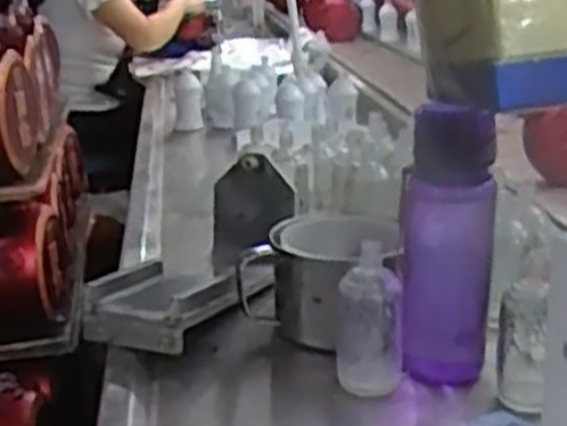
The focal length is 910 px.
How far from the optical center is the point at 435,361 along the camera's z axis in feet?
2.56

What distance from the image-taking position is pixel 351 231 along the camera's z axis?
2.898ft

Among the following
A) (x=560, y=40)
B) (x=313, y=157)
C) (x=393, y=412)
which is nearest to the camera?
(x=560, y=40)

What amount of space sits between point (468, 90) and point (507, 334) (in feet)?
0.87

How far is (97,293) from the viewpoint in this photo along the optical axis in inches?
32.42

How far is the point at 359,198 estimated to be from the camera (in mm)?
1060

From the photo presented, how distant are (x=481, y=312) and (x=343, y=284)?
0.451ft

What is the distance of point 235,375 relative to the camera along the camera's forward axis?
759 mm

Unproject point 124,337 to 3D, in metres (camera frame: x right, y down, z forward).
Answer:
(-0.141, 0.110, 0.806)

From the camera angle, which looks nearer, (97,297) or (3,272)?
(97,297)

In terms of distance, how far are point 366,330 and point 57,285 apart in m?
0.44

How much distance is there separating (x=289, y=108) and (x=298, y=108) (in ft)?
0.05

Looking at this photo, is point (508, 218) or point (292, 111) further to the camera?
point (292, 111)

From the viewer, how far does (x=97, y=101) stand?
2.40 m

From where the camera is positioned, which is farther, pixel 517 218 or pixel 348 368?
pixel 517 218

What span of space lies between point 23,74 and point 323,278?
1.469ft

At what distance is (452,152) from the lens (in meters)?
0.69

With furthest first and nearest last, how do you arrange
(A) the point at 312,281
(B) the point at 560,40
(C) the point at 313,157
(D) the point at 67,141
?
(D) the point at 67,141
(C) the point at 313,157
(A) the point at 312,281
(B) the point at 560,40

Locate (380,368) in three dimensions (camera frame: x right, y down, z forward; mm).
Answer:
(80, 128, 740)

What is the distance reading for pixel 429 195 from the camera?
70.3 cm

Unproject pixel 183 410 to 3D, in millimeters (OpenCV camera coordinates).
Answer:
(-78, 156, 715)

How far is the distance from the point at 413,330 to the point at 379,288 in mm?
70

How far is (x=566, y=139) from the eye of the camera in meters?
1.20
